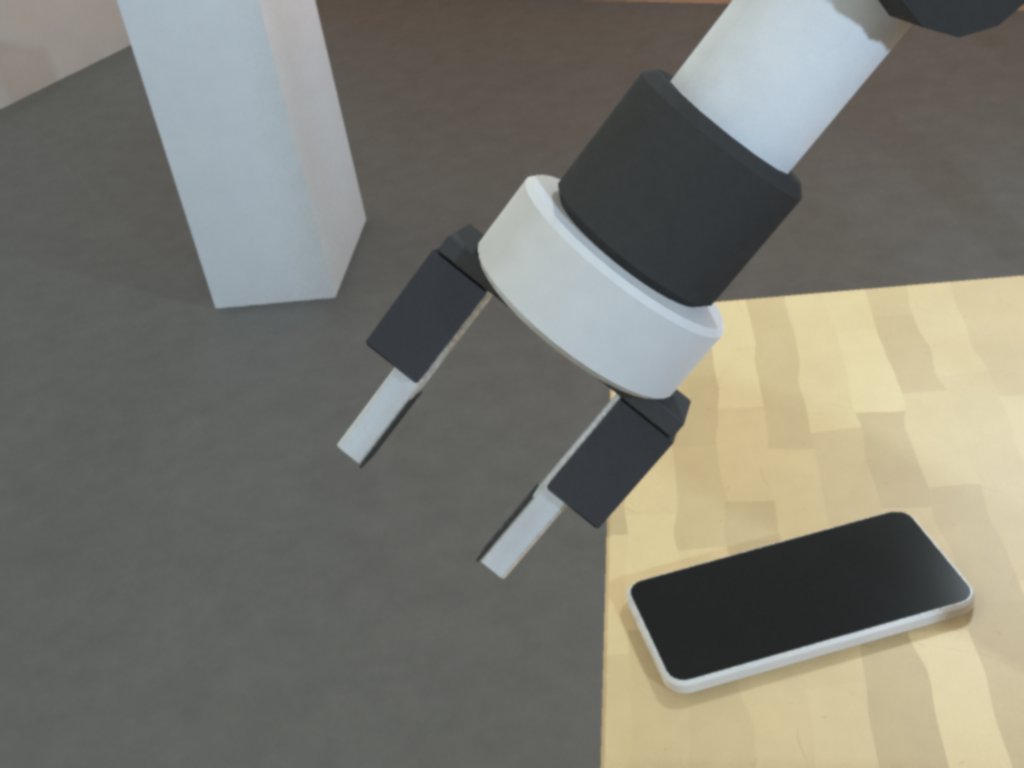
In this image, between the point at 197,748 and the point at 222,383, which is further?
the point at 222,383

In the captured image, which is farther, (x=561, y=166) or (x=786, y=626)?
(x=561, y=166)

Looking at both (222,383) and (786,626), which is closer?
(786,626)

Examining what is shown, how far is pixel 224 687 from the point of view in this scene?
5.409 feet

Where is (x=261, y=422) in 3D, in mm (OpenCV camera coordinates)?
(-438, 67, 2175)

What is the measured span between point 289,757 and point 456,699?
217mm

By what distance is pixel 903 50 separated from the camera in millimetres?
3195

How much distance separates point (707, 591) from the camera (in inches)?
24.49

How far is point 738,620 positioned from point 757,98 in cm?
34.5

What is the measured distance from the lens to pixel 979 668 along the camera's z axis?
567 mm

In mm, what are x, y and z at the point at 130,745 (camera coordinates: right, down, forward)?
(-487, 462, 1587)

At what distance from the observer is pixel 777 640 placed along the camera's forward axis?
588mm

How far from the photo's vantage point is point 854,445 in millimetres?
715

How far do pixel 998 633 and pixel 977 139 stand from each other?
92.30 inches

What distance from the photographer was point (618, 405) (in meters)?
0.356

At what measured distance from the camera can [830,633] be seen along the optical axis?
58.7cm

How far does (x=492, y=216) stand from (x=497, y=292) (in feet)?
7.933

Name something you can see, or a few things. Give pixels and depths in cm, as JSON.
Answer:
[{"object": "phone", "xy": [795, 600], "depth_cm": 60.8}]
